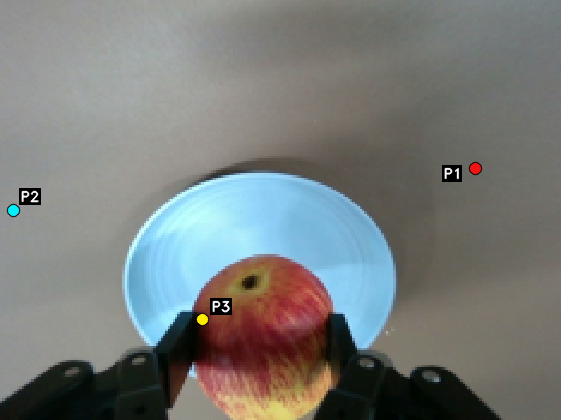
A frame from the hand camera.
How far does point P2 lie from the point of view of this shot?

23 centimeters

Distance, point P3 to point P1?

21 centimeters

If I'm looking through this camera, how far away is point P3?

14 centimeters

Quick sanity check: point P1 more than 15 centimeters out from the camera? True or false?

True

